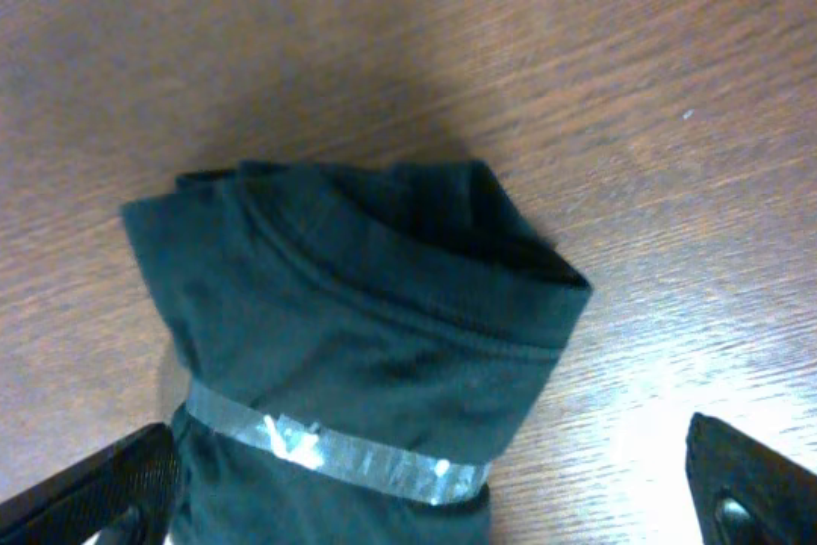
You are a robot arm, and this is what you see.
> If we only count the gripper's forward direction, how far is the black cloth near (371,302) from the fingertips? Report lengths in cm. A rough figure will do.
5 cm.
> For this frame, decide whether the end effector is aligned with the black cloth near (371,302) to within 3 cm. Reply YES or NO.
YES.
